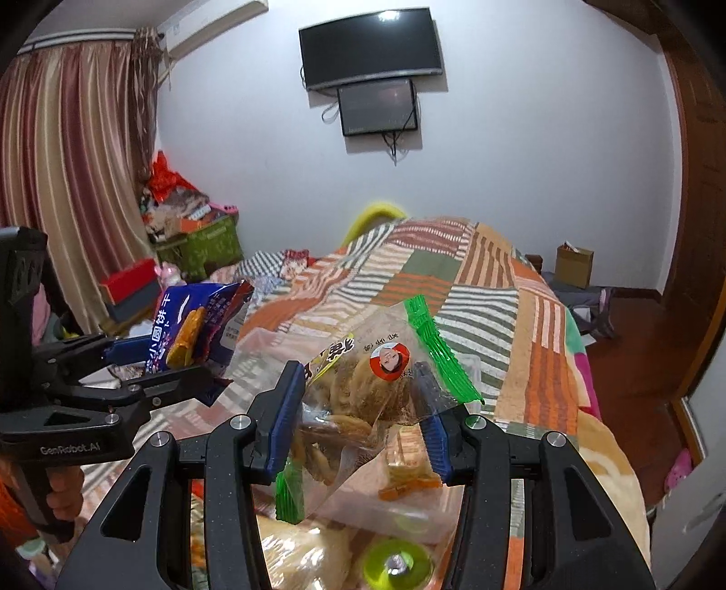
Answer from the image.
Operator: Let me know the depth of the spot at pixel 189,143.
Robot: About 60.8 inches.
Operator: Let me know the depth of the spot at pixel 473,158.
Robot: About 48.4 inches.
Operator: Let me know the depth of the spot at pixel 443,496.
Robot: About 7.1 inches.
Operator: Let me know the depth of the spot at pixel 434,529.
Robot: About 6.1 inches.
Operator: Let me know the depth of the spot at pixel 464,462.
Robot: About 2.6 inches.
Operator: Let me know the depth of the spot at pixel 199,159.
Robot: About 62.9 inches.
